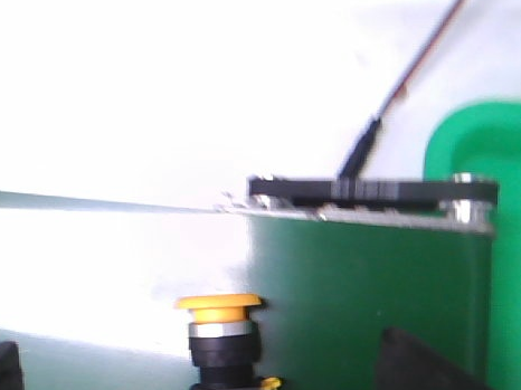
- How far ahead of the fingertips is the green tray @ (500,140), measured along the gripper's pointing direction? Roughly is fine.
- Close to 20 cm.
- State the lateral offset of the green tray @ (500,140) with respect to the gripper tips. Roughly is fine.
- From here, 16 cm right.
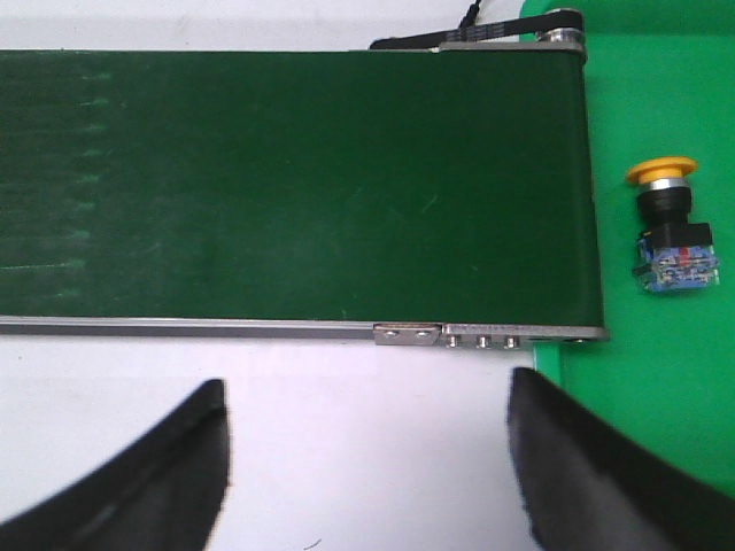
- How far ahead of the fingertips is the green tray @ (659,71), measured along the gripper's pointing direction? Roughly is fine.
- Close to 30 cm.
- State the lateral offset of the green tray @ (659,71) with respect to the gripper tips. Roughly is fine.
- From here, 19 cm right.
